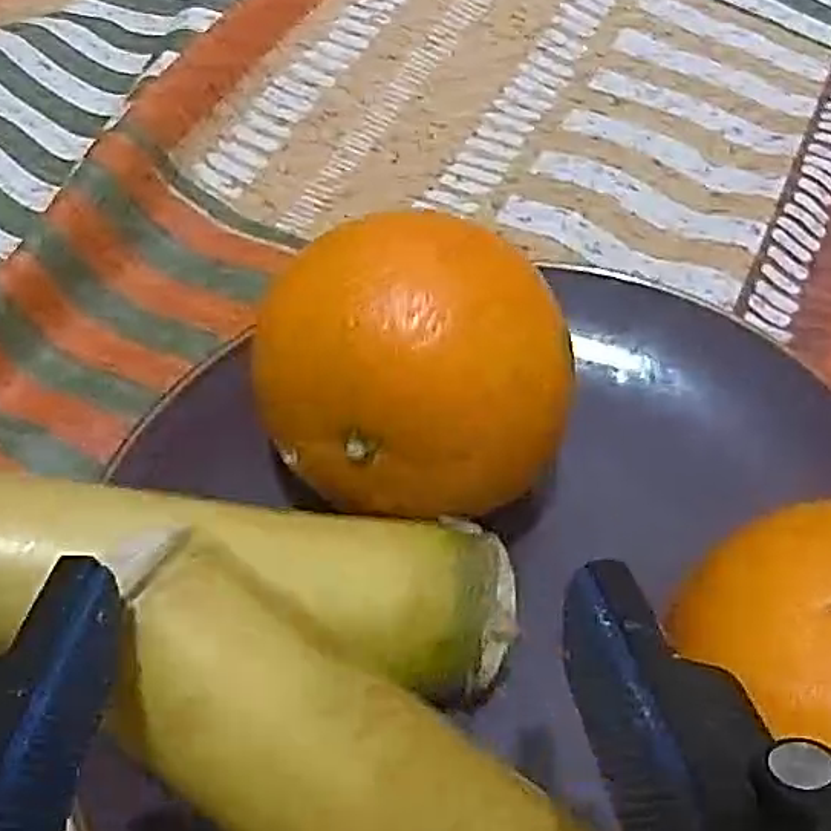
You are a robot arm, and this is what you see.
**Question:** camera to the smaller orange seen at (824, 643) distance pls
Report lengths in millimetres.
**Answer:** About 141 mm.

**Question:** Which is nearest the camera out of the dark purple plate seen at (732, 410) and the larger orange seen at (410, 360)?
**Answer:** It's the larger orange.

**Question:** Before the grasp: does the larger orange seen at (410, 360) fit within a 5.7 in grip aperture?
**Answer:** Yes.

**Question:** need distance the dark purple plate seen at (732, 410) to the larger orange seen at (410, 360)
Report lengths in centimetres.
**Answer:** About 9.6 cm apart.

